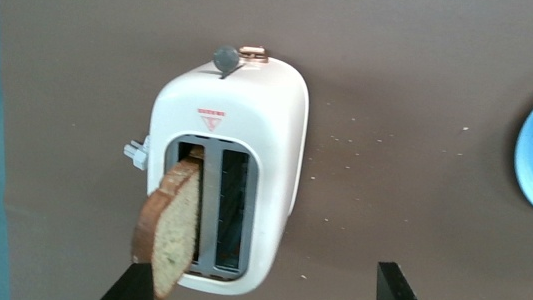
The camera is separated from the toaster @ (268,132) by 33.2 cm.
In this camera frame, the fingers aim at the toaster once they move up.
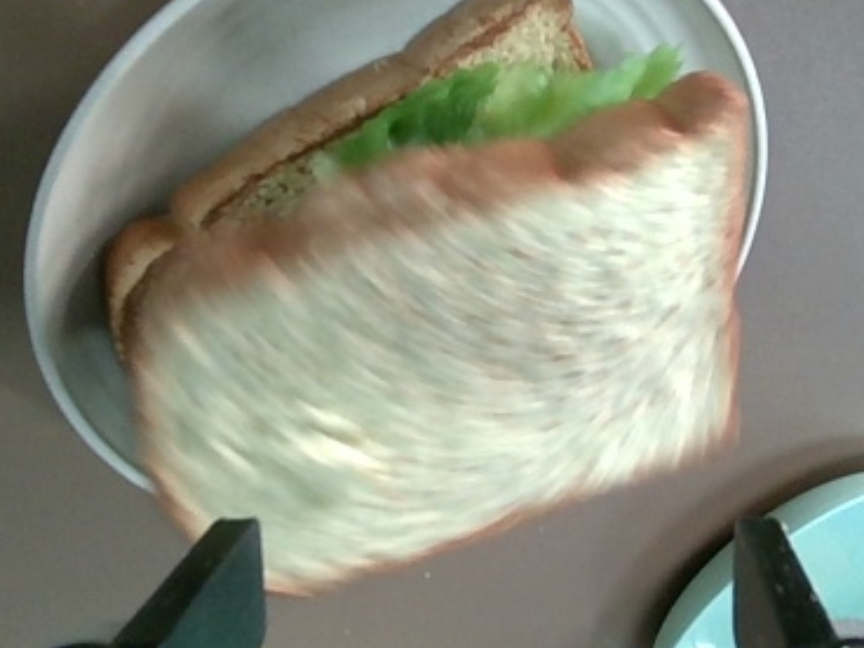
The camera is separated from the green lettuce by 22.4 cm.
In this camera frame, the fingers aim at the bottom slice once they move up.
